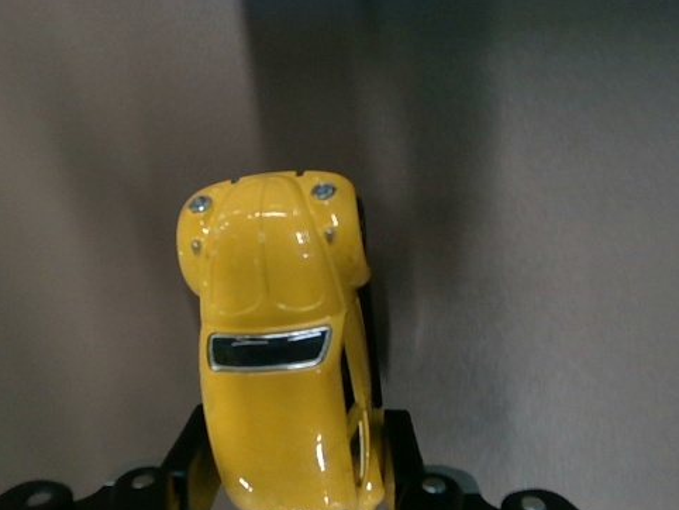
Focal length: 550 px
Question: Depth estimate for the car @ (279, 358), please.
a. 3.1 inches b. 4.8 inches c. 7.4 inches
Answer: b.

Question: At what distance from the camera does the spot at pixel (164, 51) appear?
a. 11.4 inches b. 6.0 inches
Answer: b.

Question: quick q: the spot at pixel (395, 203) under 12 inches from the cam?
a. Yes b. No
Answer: a.

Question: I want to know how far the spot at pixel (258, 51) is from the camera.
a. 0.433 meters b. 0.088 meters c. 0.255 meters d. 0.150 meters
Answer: d.

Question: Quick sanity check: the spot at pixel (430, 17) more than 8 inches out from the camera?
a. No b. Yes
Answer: a.

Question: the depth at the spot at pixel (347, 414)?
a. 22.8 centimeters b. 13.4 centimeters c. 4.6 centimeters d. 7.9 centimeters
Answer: b.

